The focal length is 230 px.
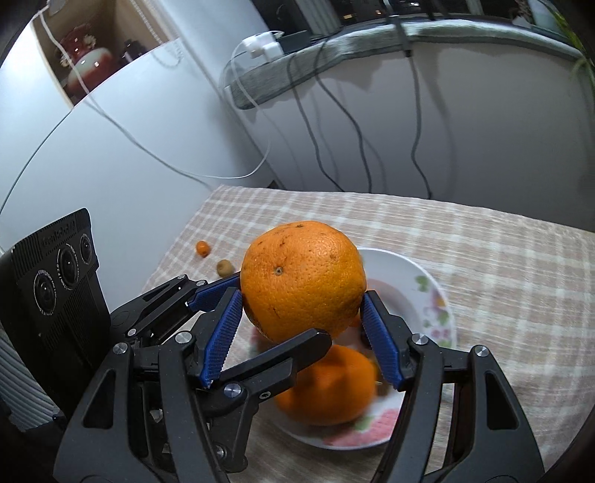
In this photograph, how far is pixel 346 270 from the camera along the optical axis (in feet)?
0.362

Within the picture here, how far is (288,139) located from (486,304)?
0.527 m

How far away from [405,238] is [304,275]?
0.176 m

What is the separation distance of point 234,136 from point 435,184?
0.510 metres

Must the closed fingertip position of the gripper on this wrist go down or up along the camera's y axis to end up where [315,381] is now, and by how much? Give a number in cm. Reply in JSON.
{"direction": "down", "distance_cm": 5.6}

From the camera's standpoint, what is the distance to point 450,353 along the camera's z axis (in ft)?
0.216

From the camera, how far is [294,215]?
340 millimetres

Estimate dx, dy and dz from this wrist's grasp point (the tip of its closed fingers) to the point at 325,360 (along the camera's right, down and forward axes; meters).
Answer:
(0.016, 0.047, 0.005)

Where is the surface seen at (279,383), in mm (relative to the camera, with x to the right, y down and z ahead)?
(-8, 59, 77)

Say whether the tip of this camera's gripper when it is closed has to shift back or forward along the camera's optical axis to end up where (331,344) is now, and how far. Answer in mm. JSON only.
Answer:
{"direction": "back", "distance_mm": 31}

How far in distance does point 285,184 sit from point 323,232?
60.6 centimetres

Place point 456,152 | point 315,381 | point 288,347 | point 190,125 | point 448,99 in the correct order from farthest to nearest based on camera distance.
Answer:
point 190,125, point 456,152, point 448,99, point 315,381, point 288,347

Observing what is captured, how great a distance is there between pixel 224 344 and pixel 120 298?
0.478 m

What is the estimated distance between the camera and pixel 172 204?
0.465m

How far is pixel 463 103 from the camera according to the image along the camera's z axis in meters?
0.249

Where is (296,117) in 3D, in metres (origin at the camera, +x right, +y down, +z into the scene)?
(-0.006, -0.261, 0.464)

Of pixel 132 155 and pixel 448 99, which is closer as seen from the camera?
pixel 448 99

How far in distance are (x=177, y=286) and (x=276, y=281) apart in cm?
9.2

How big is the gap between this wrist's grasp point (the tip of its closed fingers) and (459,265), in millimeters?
168

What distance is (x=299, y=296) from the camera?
102mm

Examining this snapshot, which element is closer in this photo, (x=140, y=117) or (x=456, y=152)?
(x=456, y=152)

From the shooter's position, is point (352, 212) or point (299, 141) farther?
point (299, 141)

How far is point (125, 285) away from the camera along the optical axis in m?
0.391

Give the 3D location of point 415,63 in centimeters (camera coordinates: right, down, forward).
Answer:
(17.7, -26.2, 24.2)

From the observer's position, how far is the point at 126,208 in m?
0.379

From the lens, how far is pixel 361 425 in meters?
0.123

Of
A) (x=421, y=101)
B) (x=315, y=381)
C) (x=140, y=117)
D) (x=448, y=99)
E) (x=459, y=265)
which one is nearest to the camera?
(x=315, y=381)
